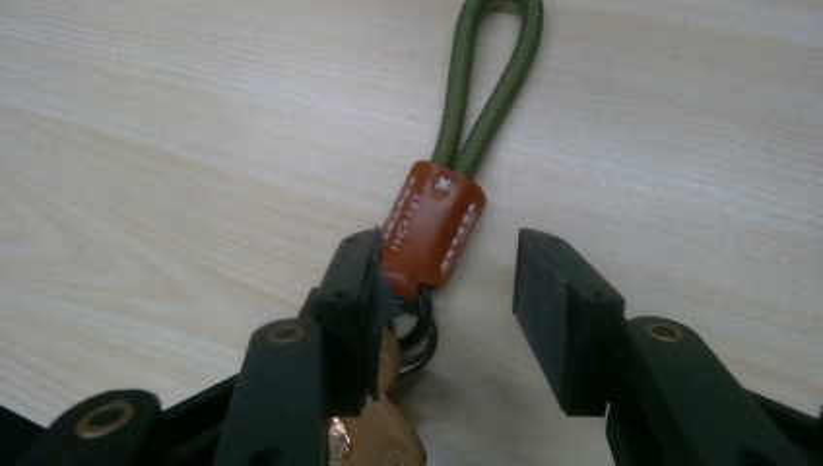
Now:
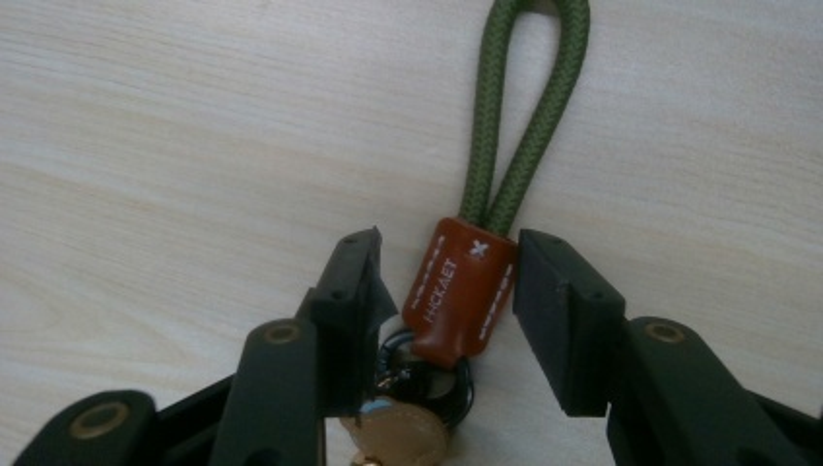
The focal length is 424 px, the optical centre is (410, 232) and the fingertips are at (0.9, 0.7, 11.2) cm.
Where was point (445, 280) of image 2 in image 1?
[412, 211]
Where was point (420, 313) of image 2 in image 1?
[388, 245]
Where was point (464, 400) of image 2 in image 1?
[427, 344]
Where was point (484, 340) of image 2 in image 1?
[446, 273]
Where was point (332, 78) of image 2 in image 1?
[329, 59]
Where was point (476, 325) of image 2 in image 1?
[439, 256]
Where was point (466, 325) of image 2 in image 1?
[430, 255]
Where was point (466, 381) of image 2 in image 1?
[428, 319]
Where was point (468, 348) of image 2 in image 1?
[430, 278]
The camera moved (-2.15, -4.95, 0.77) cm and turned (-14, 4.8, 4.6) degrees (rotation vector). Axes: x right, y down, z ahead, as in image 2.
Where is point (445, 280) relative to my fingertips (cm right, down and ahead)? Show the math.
Match in image 1: (412, 211)
Lens distortion: small
Without the rotation = (412, 211) rotated by (14, -4.8, -4.6) degrees = (369, 105)
Parallax in y = 105 - 280 = -175 px
Pixels from centre = 105 - 232 = -127 px
Depth = (focal length * move down - pixels from centre * move ahead) / parallax = (424 * (-4.95) - (-127) * 0.77) / (-175) = (-2098.8 - (-97.79)) / (-175) = -2001.01 / (-175) = 11.4 cm
Right of the camera = (x - centre x) * depth / focal length = (445 - 410) * 11.4 / 424 = 0.9 cm
Down from the camera = (y - centre y) * depth / focal length = (280 - 232) * 11.4 / 424 = 1.3 cm
Offset = (right, down, depth) - fingertips = (0.9, 1.3, 11.4) - (0.9, 0.7, 11.2) = (0.0, 0.6, 0.2) cm
Between the fingers? yes
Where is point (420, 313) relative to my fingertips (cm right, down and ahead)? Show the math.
Match in image 1: (388, 245)
Lens distortion: small
Without the rotation = (388, 245) rotated by (14, -4.8, -4.6) degrees = (348, 143)
Parallax in y = 143 - 313 = -170 px
Pixels from centre = 143 - 232 = -89 px
Depth = (focal length * move down - pixels from centre * move ahead) / parallax = (424 * (-4.95) - (-89) * 0.77) / (-170) = (-2098.8 - (-68.53)) / (-170) = -2030.27 / (-170) = 11.9 cm
Right of the camera = (x - centre x) * depth / focal length = (420 - 410) * 11.9 / 424 = 0.3 cm
Down from the camera = (y - centre y) * depth / focal length = (313 - 232) * 11.9 / 424 = 2.3 cm
Offset = (right, down, depth) - fingertips = (0.3, 2.3, 11.9) - (0.9, 0.7, 11.2) = (-0.6, 1.6, 0.7) cm
Between the fingers? maybe
